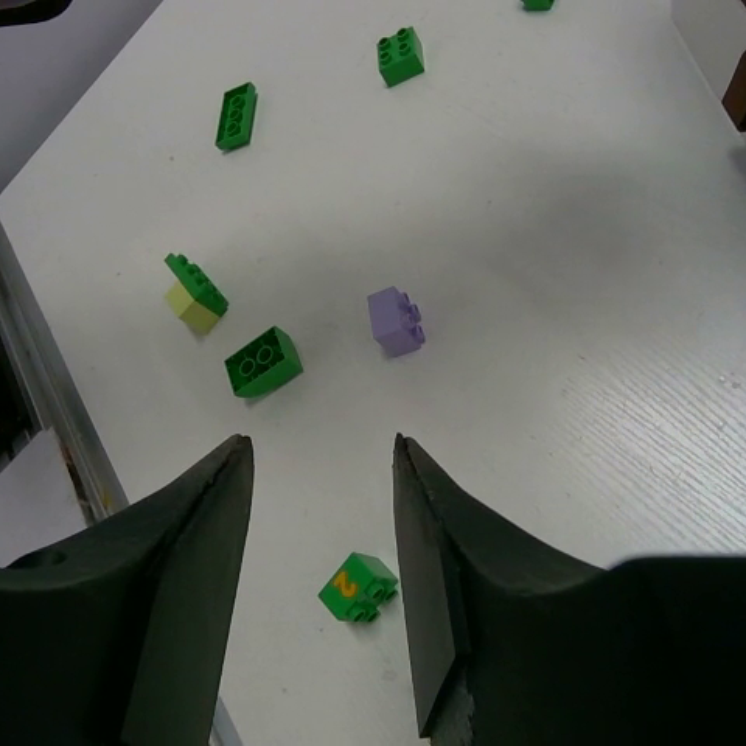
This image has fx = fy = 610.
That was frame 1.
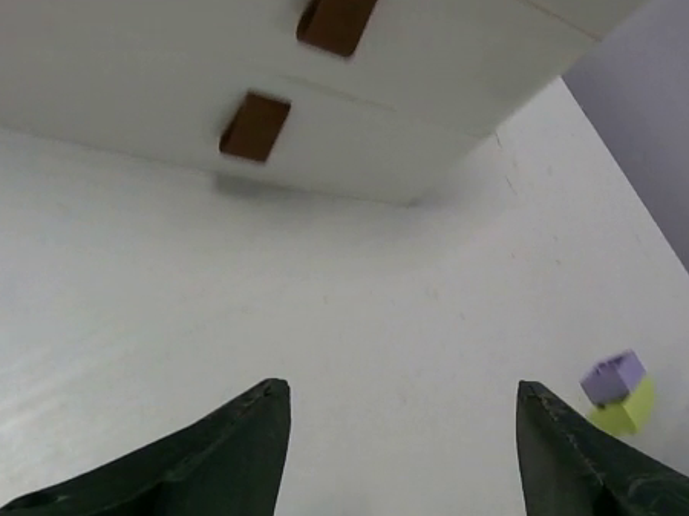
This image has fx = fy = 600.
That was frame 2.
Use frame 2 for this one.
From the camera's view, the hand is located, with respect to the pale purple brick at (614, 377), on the left.
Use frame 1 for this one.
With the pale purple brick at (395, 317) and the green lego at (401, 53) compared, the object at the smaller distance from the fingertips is the pale purple brick.
